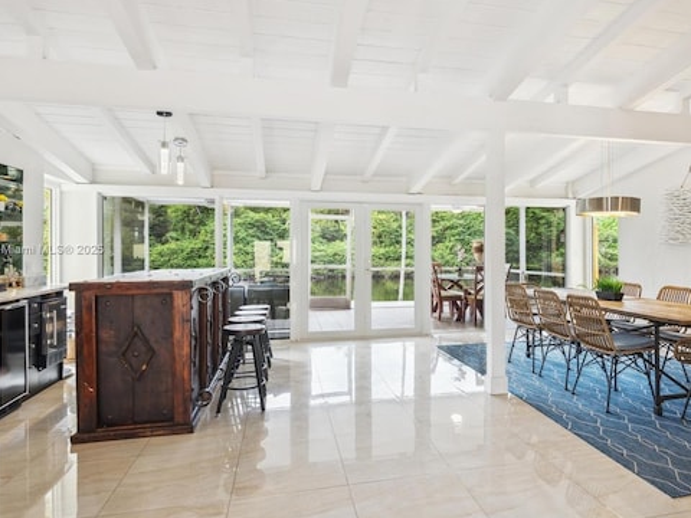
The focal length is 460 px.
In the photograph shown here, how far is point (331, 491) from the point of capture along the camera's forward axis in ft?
8.11

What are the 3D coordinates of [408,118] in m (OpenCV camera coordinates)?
(0.54, -1.19, 3.83)

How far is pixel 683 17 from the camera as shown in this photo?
320 cm

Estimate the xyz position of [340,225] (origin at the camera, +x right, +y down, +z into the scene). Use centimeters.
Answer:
(-5, -49, 665)

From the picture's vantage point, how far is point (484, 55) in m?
3.74

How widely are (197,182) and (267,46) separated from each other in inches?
115

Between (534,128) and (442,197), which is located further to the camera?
(442,197)

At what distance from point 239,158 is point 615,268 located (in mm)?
5874

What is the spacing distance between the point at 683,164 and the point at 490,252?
338 centimetres

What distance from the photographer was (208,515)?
229 cm

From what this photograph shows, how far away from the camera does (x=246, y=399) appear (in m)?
4.03

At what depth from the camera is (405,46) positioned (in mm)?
3670

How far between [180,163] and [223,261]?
239cm

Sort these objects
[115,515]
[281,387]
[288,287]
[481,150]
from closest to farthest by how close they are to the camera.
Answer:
[115,515]
[281,387]
[481,150]
[288,287]

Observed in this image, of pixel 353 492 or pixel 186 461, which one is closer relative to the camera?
pixel 353 492

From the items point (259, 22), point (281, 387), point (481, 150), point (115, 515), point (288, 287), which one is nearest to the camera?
point (115, 515)

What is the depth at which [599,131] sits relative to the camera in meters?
4.07

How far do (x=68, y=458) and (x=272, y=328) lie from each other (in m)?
3.85

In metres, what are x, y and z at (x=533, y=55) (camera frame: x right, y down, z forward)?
(1.42, -1.54, 3.32)

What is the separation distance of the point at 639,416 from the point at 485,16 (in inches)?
128

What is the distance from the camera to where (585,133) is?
13.3ft

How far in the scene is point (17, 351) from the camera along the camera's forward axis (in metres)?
3.98
